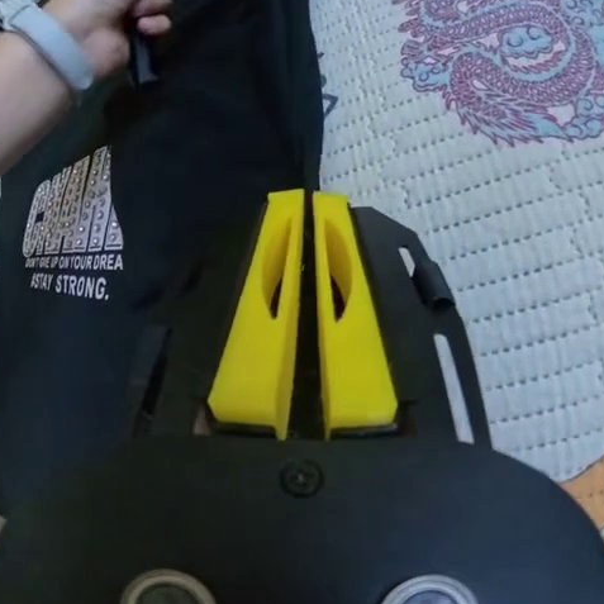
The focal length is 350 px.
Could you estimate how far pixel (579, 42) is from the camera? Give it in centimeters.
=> ~11.8 cm
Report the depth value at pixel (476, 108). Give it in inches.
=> ~5.8 in
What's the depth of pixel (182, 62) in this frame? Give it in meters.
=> ~0.253 m
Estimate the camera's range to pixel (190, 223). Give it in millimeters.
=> ~231 mm
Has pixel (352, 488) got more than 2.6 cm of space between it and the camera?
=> yes
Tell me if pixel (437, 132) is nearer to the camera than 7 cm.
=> no
